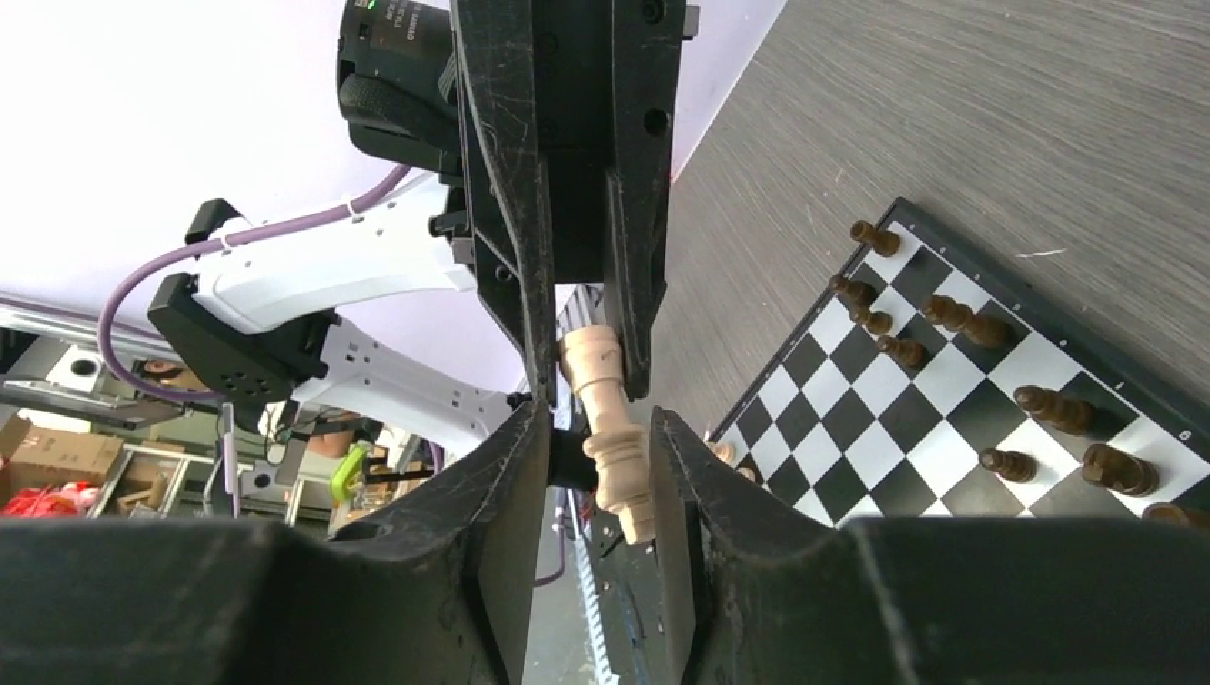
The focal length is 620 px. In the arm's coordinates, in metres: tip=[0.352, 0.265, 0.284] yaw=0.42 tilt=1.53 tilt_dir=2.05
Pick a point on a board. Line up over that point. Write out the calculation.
Board: pixel (859, 434)
Going straight down, the gripper lands at: (609, 418)
Error right in the picture ≈ -0.095 m (measured parallel to the ground, though from here the point appears right of the landing spot)
Error up in the picture ≈ 0.105 m (measured parallel to the ground, though from here the point appears below the landing spot)
Picture right, in the arm's axes = (cos(yaw), sin(yaw)) = (cos(0.42), sin(0.42)) = (0.913, 0.408)
Picture up, in the arm's axes = (-sin(yaw), cos(yaw)) = (-0.408, 0.913)
Move = error right × picture right + error up × picture up = -0.095 × (0.913, 0.408) + 0.105 × (-0.408, 0.913) = (-0.130, 0.057) m
Target = tip + move = (0.352, 0.265) + (-0.130, 0.057) = (0.222, 0.322) m
Length of the move = √((-0.130)² + 0.057²) = 0.142 m
Lined up before moving (within 0.02 m)? 0.142 ≥ 0.02, so no
